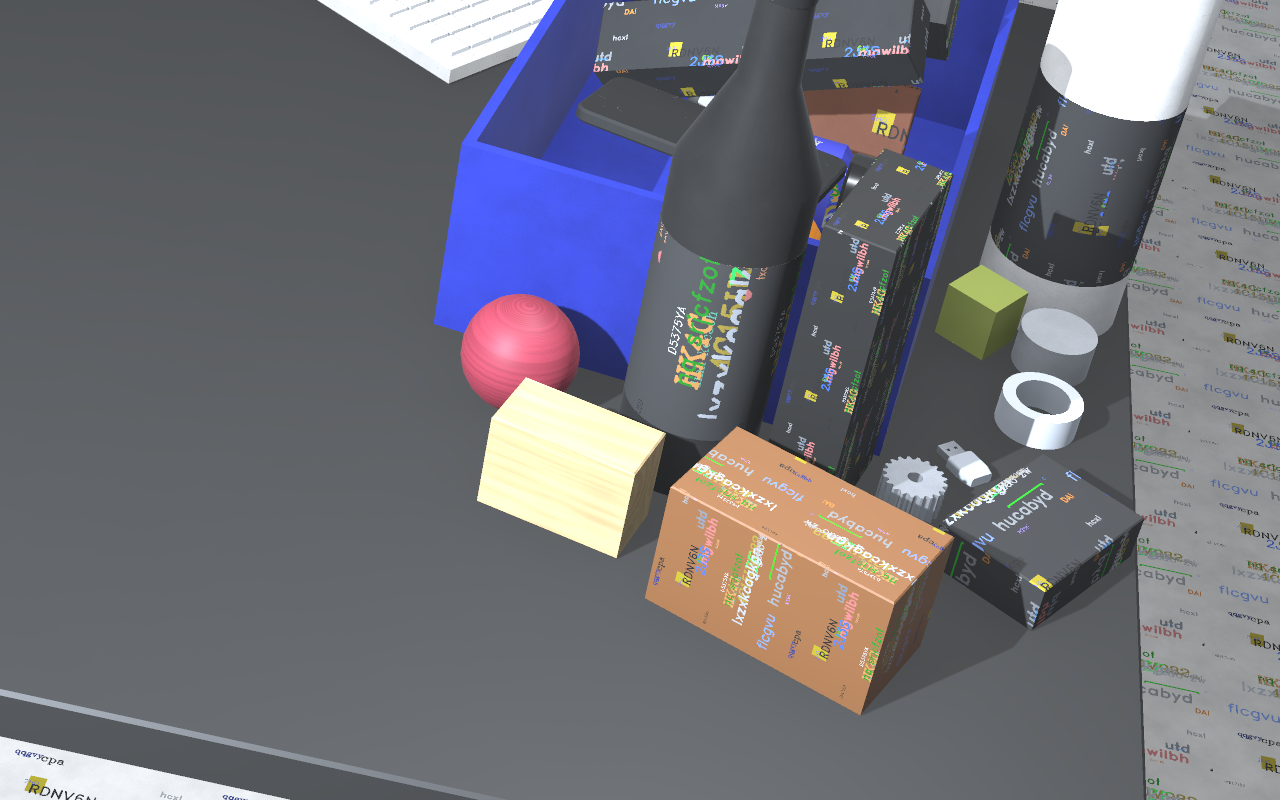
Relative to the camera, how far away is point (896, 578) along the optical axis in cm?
126.5

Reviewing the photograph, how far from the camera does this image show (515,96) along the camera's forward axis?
149.8cm

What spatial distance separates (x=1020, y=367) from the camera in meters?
1.55

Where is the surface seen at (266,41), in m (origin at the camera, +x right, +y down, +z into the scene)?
(-0.240, -0.230, 1.704)

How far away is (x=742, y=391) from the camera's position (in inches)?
53.86

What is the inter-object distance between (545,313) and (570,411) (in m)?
0.08

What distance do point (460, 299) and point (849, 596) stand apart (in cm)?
32.9

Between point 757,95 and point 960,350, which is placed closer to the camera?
point 757,95

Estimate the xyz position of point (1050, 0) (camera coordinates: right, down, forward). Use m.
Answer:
(0.569, -0.554, 3.679)

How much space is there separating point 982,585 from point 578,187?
300 mm

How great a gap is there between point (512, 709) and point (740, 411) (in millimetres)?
217

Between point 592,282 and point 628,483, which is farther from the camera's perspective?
point 592,282

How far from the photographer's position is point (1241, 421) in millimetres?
2940

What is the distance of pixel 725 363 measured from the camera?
135.2 centimetres

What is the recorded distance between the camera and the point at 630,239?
142.7 cm

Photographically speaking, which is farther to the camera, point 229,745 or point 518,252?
point 518,252

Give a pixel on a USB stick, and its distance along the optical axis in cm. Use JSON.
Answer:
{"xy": [964, 464], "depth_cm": 145.9}

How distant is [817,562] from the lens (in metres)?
1.26
